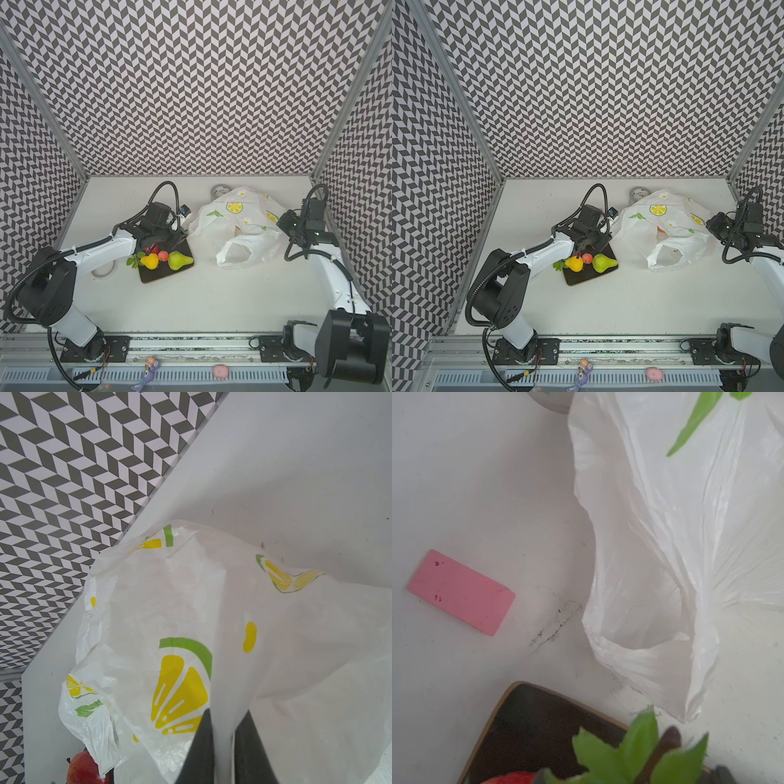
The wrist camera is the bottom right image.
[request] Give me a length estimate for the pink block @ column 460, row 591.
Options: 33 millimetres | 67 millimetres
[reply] 67 millimetres
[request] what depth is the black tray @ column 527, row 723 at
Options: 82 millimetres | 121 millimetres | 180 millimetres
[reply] 180 millimetres
